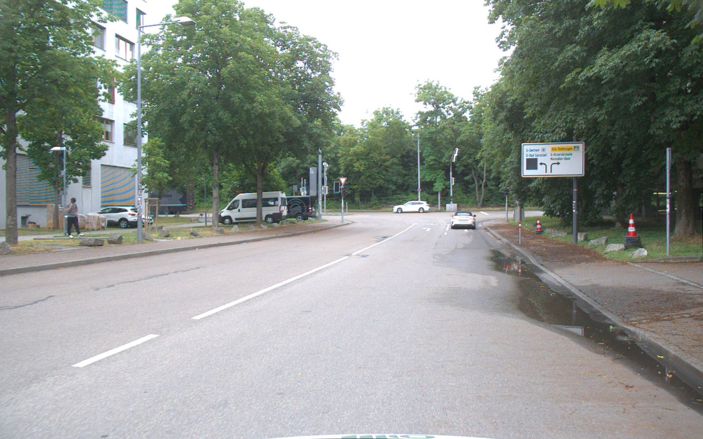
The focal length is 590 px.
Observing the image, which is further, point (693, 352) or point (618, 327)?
point (618, 327)

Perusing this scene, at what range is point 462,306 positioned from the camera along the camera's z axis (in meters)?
9.98

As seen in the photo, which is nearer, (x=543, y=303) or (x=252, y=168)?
(x=543, y=303)

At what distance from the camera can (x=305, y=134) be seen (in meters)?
39.6

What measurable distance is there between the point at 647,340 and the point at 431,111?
74103 mm

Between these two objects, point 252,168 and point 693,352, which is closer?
point 693,352

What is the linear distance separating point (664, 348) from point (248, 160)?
38.3 metres

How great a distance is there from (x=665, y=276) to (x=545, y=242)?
1337 centimetres

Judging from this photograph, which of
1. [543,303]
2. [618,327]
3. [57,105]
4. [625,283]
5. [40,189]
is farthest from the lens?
[40,189]

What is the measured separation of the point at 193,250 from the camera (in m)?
21.9

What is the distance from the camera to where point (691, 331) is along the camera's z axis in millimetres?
7551

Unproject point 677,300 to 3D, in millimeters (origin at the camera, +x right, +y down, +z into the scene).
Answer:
(5422, 1370, 10020)

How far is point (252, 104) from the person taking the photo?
107 feet

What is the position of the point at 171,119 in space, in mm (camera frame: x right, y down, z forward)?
(-10318, -5108, 32839)

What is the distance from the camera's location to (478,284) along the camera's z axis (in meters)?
13.0

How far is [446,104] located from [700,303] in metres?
69.7

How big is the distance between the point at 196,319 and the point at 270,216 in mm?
38397

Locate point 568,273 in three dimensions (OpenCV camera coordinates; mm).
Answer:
(5305, 1383, 14885)

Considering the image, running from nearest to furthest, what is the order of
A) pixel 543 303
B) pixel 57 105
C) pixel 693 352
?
pixel 693 352 → pixel 57 105 → pixel 543 303

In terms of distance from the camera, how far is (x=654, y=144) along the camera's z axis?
2255 cm

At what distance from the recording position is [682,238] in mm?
19915

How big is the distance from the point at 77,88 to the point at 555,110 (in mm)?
16420

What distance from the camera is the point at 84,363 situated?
227 inches
